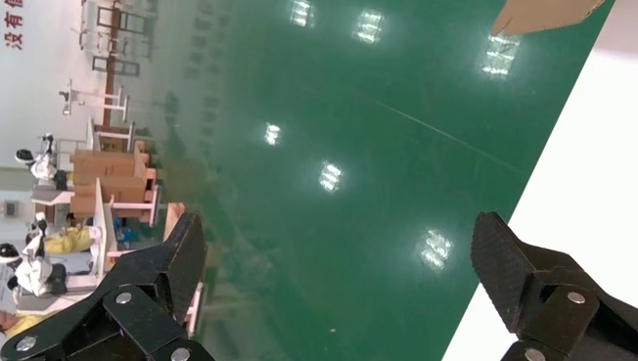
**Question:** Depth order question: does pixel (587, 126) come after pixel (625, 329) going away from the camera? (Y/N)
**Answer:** Y

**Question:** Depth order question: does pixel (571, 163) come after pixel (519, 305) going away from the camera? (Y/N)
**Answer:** Y

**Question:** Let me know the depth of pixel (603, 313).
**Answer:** 4.1 inches

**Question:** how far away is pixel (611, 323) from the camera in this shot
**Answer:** 4.0 inches

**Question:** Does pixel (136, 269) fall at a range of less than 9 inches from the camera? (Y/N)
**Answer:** Y

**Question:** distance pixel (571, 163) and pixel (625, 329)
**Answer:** 8.0 inches

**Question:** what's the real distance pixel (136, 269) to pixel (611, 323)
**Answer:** 4.9 inches

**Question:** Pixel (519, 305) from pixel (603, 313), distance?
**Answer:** 0.9 inches

